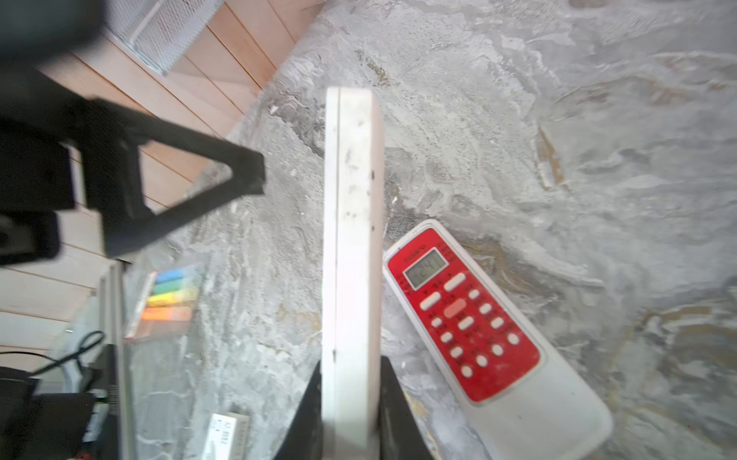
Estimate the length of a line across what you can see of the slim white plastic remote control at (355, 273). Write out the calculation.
Real size ≈ 1.6 cm
Endpoints: (322, 273), (381, 274)
Apparent size = √((381 - 322)² + (274 - 273)²) = 59 px
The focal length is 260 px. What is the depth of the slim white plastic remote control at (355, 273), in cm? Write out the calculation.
Depth = focal length · real size / apparent size = 260 · 1.6 / 59 = 7.1 cm
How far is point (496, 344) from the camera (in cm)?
13.5
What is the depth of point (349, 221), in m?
0.07
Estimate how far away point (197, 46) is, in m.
0.49
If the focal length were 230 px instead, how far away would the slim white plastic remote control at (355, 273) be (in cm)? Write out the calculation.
Depth = focal length · real size / apparent size = 230 · 1.6 / 59 = 6.2 cm
